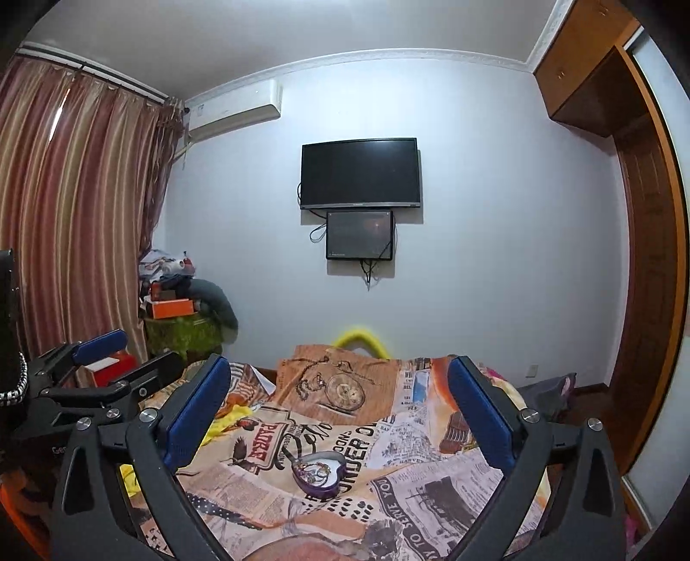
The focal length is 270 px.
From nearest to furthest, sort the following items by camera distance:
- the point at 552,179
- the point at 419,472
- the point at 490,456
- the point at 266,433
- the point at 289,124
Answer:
the point at 490,456 < the point at 419,472 < the point at 266,433 < the point at 552,179 < the point at 289,124

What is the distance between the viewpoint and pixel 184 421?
74 mm

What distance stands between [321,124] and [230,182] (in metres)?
0.796

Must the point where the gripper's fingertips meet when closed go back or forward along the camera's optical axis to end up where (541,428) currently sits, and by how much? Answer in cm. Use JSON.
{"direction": "back", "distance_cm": 6.7}

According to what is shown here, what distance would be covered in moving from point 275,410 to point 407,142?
1.547m

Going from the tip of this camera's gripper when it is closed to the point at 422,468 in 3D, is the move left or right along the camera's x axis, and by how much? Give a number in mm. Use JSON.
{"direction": "right", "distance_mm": 156}

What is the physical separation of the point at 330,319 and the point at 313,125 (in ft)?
4.398

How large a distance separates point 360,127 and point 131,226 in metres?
1.783

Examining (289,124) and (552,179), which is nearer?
(552,179)

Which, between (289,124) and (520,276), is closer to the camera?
(520,276)

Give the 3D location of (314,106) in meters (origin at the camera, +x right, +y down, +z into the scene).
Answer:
(-0.156, -1.275, 1.592)

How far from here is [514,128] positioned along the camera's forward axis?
4.169 feet

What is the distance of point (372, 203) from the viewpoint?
4.920ft

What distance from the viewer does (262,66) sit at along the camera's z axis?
1.565 m

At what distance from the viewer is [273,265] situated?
1768 mm

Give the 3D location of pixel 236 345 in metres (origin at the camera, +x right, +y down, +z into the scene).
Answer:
(-0.760, 0.454, 1.904)

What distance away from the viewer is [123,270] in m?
1.455

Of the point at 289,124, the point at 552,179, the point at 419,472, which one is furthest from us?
the point at 289,124

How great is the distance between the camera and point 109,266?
52.91 inches

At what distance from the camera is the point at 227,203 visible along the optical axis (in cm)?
182.2

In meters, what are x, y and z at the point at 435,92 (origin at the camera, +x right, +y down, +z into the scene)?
(0.677, -1.323, 1.378)

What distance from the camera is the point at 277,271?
5.788ft

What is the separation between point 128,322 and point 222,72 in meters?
2.112

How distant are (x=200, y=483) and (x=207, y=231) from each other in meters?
1.897

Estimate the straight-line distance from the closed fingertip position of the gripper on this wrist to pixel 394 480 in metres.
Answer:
0.381

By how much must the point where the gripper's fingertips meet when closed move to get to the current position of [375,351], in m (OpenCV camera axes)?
(0.241, 0.377, 1.488)
